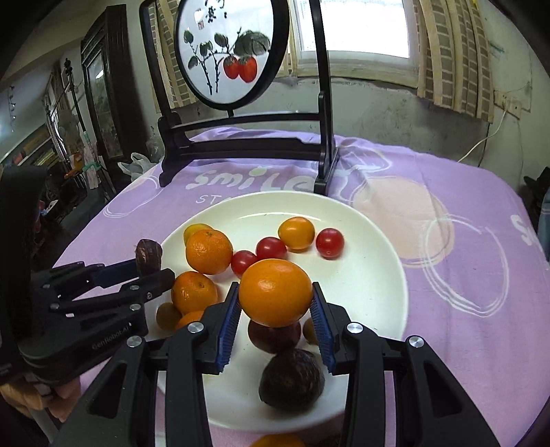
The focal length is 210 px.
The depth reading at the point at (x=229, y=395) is 12.7 centimeters.
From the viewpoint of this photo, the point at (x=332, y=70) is 66.4 centimeters away.
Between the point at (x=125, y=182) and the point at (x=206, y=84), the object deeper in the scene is the point at (x=125, y=182).
